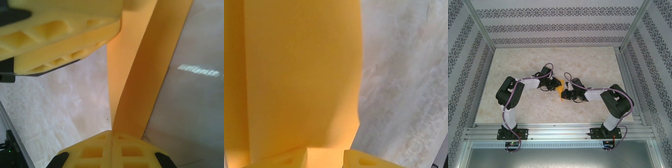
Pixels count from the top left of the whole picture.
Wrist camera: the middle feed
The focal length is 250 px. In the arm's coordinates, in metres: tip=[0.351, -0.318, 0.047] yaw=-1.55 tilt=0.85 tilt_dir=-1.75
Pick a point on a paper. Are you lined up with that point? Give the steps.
Paper: at (297, 43)
Where the gripper would land if lowered straight down: (297, 137)
Gap right in the picture ≈ 0.008 m
Gap up in the picture ≈ 0.039 m
Picture right, in the arm's axes = (cos(yaw), sin(yaw)) = (cos(-1.55), sin(-1.55)) = (0.021, -1.000)
Picture up, in the arm's axes = (-sin(yaw), cos(yaw)) = (1.000, 0.021)
Move = gap right × picture right + gap up × picture up = 0.008 × (0.021, -1.000) + 0.039 × (1.000, 0.021) = (0.039, -0.007) m
Goal = tip + move = (0.351, -0.318) + (0.039, -0.007) = (0.390, -0.325) m
Length of the move = √(0.039² + (-0.007)²) = 0.040 m
Lined up (within 0.02 m)? 0.040 ≥ 0.02, so no
